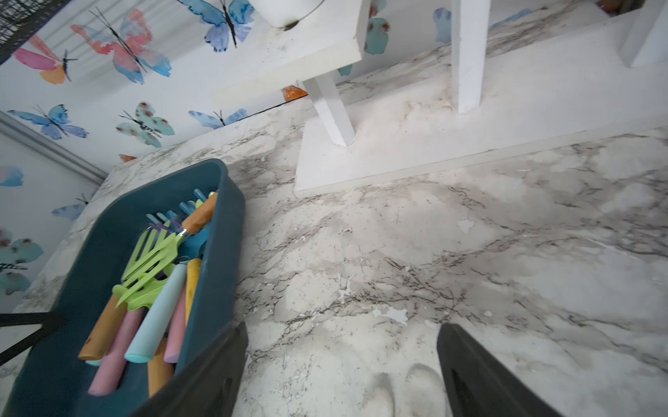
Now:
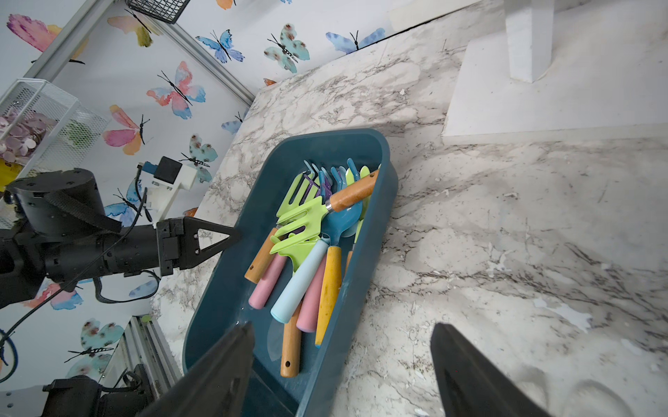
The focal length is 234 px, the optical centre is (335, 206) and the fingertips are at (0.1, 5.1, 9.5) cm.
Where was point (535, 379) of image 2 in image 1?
[382, 384]
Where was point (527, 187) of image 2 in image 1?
[356, 221]
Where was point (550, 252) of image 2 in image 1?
[376, 268]
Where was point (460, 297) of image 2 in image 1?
[322, 332]
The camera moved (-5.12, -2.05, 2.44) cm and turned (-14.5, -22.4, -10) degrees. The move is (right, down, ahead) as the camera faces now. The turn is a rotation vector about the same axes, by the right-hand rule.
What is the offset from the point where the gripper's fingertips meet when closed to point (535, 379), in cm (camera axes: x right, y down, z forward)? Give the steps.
In image 1: (382, 384)
Lens distortion: small
Corrected for the turn = (382, 384) rotated by (14.5, 22.4, 10) degrees = (446, 333)
Shift in x = 446 − 535 = -89 px
Pixels from centre = 446 − 335 = 111 px
Depth = (focal length × move right − pixels from centre × move ahead) ÷ shift = (234 × (-5.12) − 111 × 2.44) ÷ (-89) = (-1198.08 − 270.84) ÷ (-89) = -1468.92 ÷ (-89) = 16.5 cm
Right of the camera ≈ 14.1 cm
Down from the camera ≈ 11.4 cm
From the fingertips = (right, down, depth) − fingertips = (14.1, 11.4, 16.5) − (0.1, 5.1, 9.5) = (14.0, 6.3, 7.0) cm
Between the fingers? no
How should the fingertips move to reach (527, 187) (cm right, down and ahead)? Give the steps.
In image 1: (356, 221)
Lens distortion: small
Corrected for the turn = (356, 221) rotated by (14.5, 22.4, 10) degrees = (460, 172)
Shift in x = 460 − 527 = -67 px
Pixels from centre = 460 − 335 = 125 px
Depth = (focal length × move right − pixels from centre × move ahead) ÷ shift = (234 × (-5.12) − 125 × 2.44) ÷ (-67) = (-1198.08 − 305) ÷ (-67) = -1503.08 ÷ (-67) = 22.4 cm
Right of the camera ≈ 18.5 cm
Down from the camera ≈ -1.7 cm
From the fingertips = (right, down, depth) − fingertips = (18.5, -1.7, 22.4) − (0.1, 5.1, 9.5) = (18.4, -6.8, 12.9) cm
Between the fingers? no
